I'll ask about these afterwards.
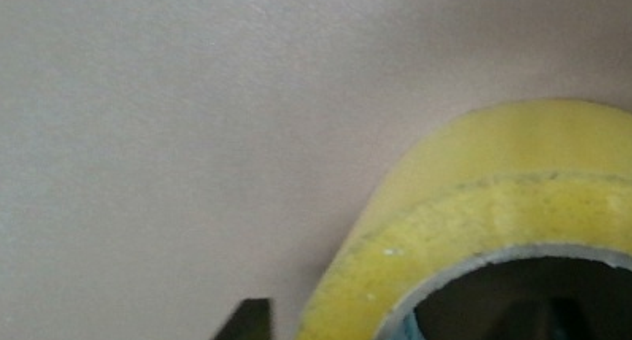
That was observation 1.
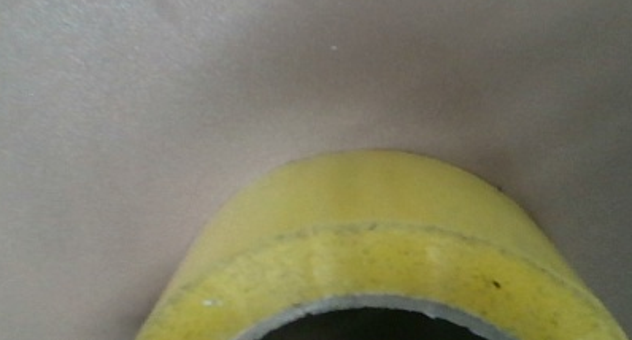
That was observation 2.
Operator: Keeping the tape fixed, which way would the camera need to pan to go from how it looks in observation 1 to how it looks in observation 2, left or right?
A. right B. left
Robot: A
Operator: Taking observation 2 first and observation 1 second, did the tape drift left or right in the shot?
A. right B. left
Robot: A
